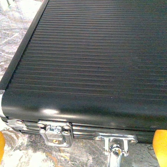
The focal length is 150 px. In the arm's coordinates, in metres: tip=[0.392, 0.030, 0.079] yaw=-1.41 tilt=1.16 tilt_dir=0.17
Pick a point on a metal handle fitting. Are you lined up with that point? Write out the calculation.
Metal handle fitting: pixel (115, 149)
Where the gripper would land if it went straight down: (79, 163)
Error right in the picture ≈ 0.028 m
Error up in the picture ≈ 0.002 m
Picture right, in the arm's axes = (cos(yaw), sin(yaw)) = (cos(-1.41), sin(-1.41)) = (0.160, -0.987)
Picture up, in the arm's axes = (-sin(yaw), cos(yaw)) = (0.987, 0.160)
Move = error right * picture right + error up * picture up = 0.028 * (0.160, -0.987) + 0.002 * (0.987, 0.160) = (0.006, -0.027) m
Goal = tip + move = (0.392, 0.030) + (0.006, -0.027) = (0.398, 0.003) m
Distance to move = sqrt(0.006^2 + (-0.027)^2) = 0.028 m
Lined up (within 0.02 m)? 0.028 >= 0.02, so no
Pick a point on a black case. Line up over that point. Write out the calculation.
Black case: pixel (104, 61)
Where the gripper would land if it went straight down: (79, 163)
Error right in the picture ≈ 0.024 m
Error up in the picture ≈ 0.065 m
Picture right, in the arm's axes = (cos(yaw), sin(yaw)) = (cos(-1.41), sin(-1.41)) = (0.160, -0.987)
Picture up, in the arm's axes = (-sin(yaw), cos(yaw)) = (0.987, 0.160)
Move = error right * picture right + error up * picture up = 0.024 * (0.160, -0.987) + 0.065 * (0.987, 0.160) = (0.068, -0.013) m
Goal = tip + move = (0.392, 0.030) + (0.068, -0.013) = (0.460, 0.017) m
Distance to move = sqrt(0.068^2 + (-0.013)^2) = 0.069 m
Lined up already (within 0.02 m)? 0.069 >= 0.02, so no
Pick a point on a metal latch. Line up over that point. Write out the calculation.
Metal latch: pixel (55, 133)
Where the gripper would land if it went straight down: (79, 163)
Error right in the picture ≈ -0.017 m
Error up in the picture ≈ 0.012 m
Picture right, in the arm's axes = (cos(yaw), sin(yaw)) = (cos(-1.41), sin(-1.41)) = (0.160, -0.987)
Picture up, in the arm's axes = (-sin(yaw), cos(yaw)) = (0.987, 0.160)
Move = error right * picture right + error up * picture up = -0.017 * (0.160, -0.987) + 0.012 * (0.987, 0.160) = (0.009, 0.019) m
Goal = tip + move = (0.392, 0.030) + (0.009, 0.019) = (0.401, 0.049) m
Distance to move = sqrt(0.009^2 + 0.019^2) = 0.021 m
Lined up already (within 0.02 m)? 0.021 >= 0.02, so no
